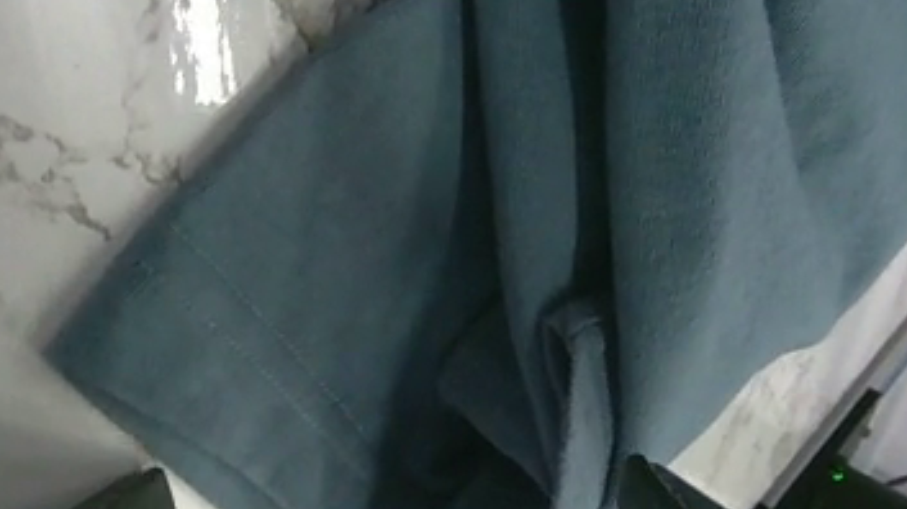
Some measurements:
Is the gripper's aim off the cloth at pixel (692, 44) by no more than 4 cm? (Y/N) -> N
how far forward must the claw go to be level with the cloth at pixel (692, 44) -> ~3.1 cm
